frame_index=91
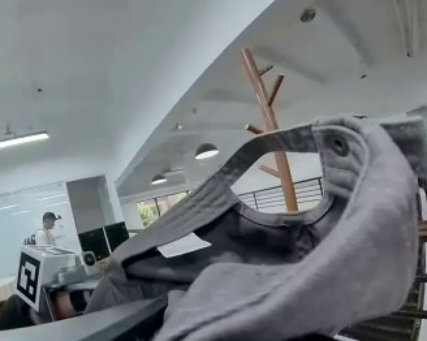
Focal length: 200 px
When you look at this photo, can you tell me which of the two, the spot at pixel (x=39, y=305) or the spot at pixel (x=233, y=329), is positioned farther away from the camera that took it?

Between the spot at pixel (x=39, y=305) and the spot at pixel (x=233, y=329), the one lying at greater depth is the spot at pixel (x=39, y=305).

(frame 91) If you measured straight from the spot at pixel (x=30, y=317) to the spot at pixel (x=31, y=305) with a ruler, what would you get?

Measured point to point, the spot at pixel (x=30, y=317) and the spot at pixel (x=31, y=305) are 2.7cm apart.

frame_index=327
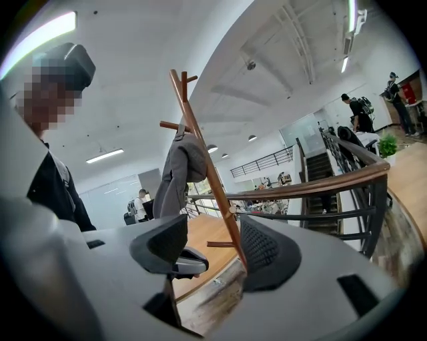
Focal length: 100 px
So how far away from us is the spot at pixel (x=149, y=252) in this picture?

By my estimate, the spot at pixel (x=149, y=252) is 3.8cm from the camera.

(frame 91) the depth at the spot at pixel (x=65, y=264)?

From where the picture was taken, the spot at pixel (x=65, y=264) is about 16.6cm away.

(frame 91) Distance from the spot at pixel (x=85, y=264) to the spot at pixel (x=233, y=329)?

The estimated distance from the spot at pixel (x=85, y=264) to the spot at pixel (x=233, y=329) is 20.8cm.

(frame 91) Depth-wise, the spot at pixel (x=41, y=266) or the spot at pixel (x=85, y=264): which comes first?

Between the spot at pixel (x=41, y=266) and the spot at pixel (x=85, y=264), the one closer to the camera is the spot at pixel (x=41, y=266).

